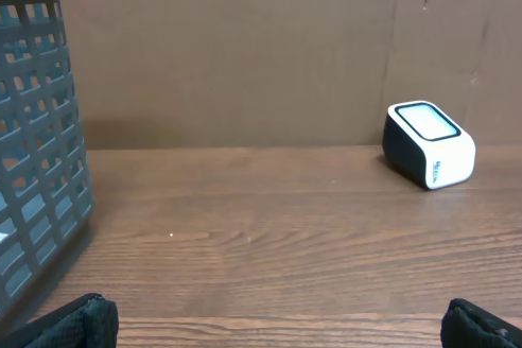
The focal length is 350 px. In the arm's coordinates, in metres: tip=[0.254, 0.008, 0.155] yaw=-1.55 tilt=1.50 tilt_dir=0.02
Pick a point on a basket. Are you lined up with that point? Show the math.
Basket: at (12, 169)
Going straight down, the gripper lands: below the picture
Offset right in the picture ≈ -0.194 m
Offset up in the picture ≈ 0.158 m
Picture right, in the arm's axes = (cos(yaw), sin(yaw)) = (cos(-1.55), sin(-1.55)) = (0.021, -1.000)
Picture up, in the arm's axes = (-sin(yaw), cos(yaw)) = (1.000, 0.021)
Move = offset right × picture right + offset up × picture up = -0.194 × (0.021, -1.000) + 0.158 × (1.000, 0.021) = (0.154, 0.197) m
Goal = tip + move = (0.254, 0.008) + (0.154, 0.197) = (0.408, 0.205) m
Length of the move = √(0.154² + 0.197²) = 0.250 m
Lined up (within 0.02 m)? 0.250 ≥ 0.02, so no
